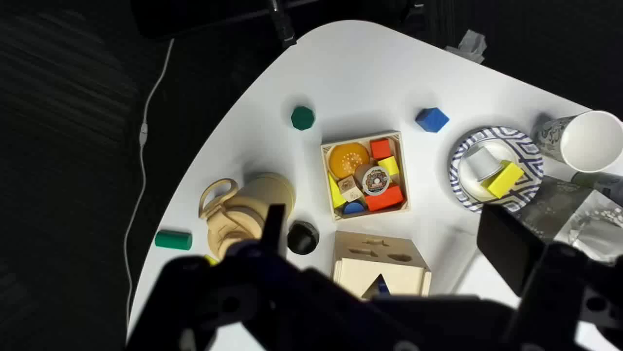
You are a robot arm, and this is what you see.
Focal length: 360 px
> What depth would a depth sensor at the camera report for the patterned paper plate located at x=531, y=161? Report lengths in m. Just the number.
0.579
> What's the distance from my viewpoint to the spot at pixel x=196, y=90? Report lengths in m. Just the number.
1.348
> Where along the depth axis is the spot at pixel x=310, y=148, counting from the camera? Report lengths in m. Just the number.
0.607
> If I'm looking through this camera, how far away is the coffee pod located at x=376, y=181? Report lengths in m. Just the number.
0.562
> Estimate the real-world distance between the coffee pod located at x=376, y=181 and the patterned paper plate located at x=531, y=161. Report lengths in m. Just the number.
0.257
